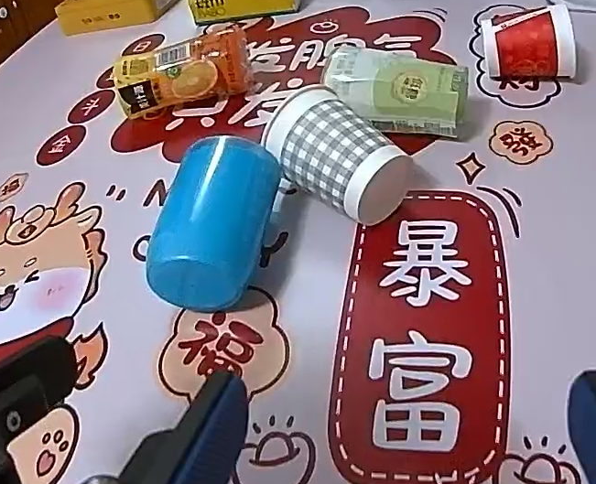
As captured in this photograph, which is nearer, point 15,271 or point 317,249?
point 317,249

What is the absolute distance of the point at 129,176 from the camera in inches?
18.69

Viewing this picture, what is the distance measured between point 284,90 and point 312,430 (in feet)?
1.122

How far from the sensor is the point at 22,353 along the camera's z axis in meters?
0.139

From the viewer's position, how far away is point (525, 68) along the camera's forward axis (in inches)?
17.35

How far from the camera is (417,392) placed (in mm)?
283

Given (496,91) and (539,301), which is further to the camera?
(496,91)

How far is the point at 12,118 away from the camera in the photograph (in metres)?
0.621

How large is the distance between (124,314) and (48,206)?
17.0 cm

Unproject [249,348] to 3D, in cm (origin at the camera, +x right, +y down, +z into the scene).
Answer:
(-3.0, 6.2, 32.6)

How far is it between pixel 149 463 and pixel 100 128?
510 millimetres

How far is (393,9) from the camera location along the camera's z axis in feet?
2.010

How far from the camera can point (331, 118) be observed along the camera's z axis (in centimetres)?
35.8

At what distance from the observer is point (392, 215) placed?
0.377 m

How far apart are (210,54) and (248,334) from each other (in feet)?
0.915

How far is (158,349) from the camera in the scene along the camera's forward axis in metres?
0.338

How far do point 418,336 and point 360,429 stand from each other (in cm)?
6.5

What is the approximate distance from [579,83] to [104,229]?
0.430 m

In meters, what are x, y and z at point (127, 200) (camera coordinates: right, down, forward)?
(-0.142, -0.033, 0.449)

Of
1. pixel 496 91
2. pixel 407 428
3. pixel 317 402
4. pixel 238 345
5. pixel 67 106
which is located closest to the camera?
pixel 407 428

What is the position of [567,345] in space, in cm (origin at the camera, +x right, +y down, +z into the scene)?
(14.7, 5.9, 28.0)

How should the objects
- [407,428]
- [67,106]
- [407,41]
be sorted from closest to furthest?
[407,428] → [407,41] → [67,106]
